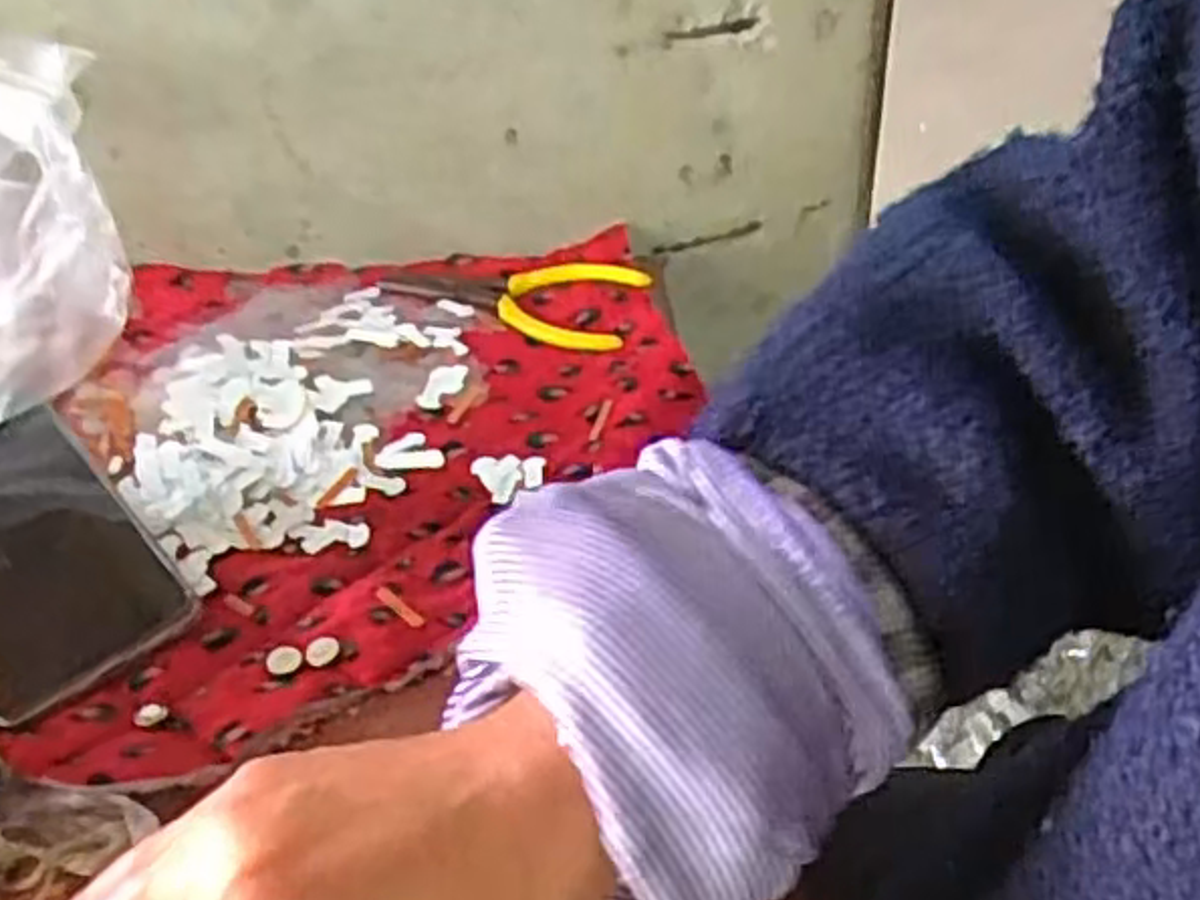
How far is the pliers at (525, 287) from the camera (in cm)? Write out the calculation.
Edge pixels: (380, 280), (650, 292)
Real size across the line of sight: about 12.5 cm
Size in pixels = sqrt((650 - 380)^2 + (292 - 280)^2) = 270 px
Focal length: about 1190 px
Depth = focal length * real size / size in pixels = 1190 * 12.5 / 270 = 55.1 cm
